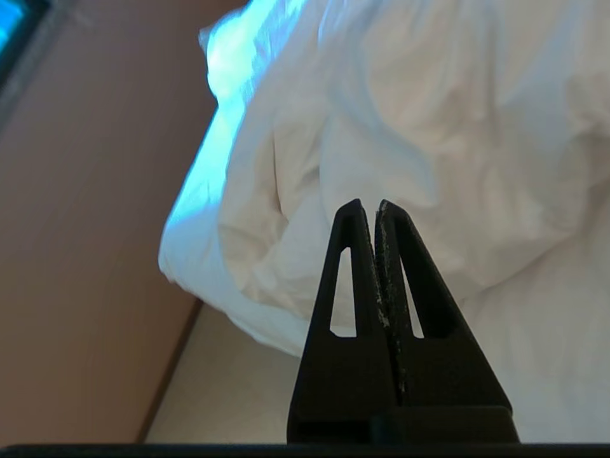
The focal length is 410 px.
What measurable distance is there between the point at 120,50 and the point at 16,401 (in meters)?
1.48

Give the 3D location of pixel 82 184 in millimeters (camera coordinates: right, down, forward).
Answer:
(-916, -185, 1792)

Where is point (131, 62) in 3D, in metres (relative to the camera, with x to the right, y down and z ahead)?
(-0.749, -0.727, 1.867)

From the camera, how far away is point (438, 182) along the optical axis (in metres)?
0.32

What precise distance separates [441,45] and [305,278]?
0.25 metres

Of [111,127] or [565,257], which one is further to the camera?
[111,127]

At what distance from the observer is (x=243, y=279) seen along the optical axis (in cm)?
55.3

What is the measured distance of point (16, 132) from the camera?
5.434 ft

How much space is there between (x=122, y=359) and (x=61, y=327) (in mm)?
290

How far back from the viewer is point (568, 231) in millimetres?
323

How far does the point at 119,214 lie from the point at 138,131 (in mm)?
375

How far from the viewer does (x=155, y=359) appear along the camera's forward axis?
2011 millimetres

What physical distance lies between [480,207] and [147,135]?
185.6 centimetres

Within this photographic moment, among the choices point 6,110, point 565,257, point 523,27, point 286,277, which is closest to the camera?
point 523,27

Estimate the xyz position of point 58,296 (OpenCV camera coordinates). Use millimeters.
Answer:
(-997, 273, 1769)

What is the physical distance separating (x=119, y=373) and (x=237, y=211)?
1.71 metres

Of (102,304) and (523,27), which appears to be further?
(102,304)

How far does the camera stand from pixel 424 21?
0.33 metres

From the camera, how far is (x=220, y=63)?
102.4 cm

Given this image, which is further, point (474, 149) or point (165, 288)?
point (165, 288)

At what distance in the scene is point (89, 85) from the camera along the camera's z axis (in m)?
1.78

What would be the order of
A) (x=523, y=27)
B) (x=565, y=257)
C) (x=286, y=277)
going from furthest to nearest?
1. (x=286, y=277)
2. (x=565, y=257)
3. (x=523, y=27)

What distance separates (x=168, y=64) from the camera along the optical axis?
6.418 feet
